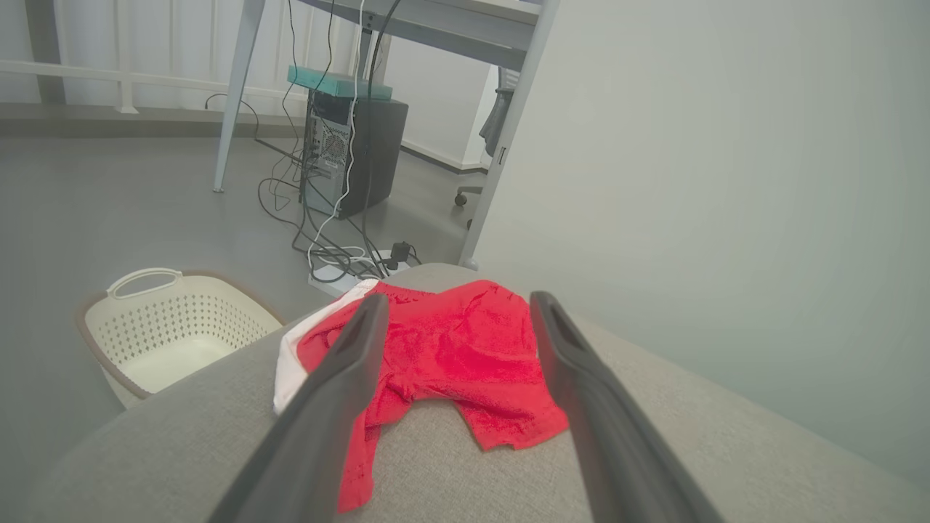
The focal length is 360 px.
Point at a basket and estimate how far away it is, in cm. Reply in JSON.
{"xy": [174, 319], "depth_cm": 66.5}
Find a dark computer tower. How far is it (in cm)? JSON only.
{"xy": [357, 153], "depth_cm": 133.2}
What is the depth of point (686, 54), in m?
0.555
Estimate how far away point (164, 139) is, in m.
1.683
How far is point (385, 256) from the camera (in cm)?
122.2
